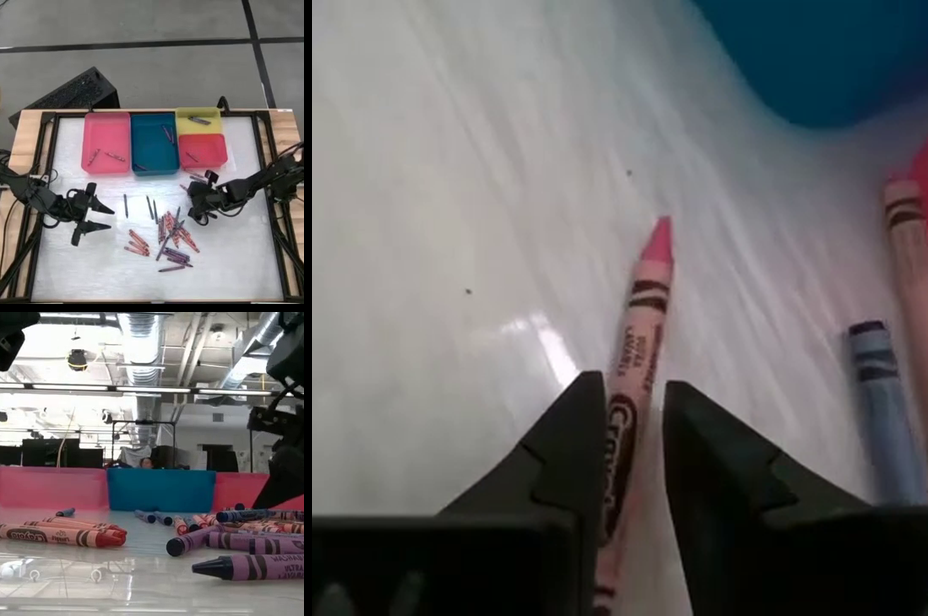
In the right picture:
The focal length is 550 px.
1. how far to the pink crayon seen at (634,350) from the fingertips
13 millimetres
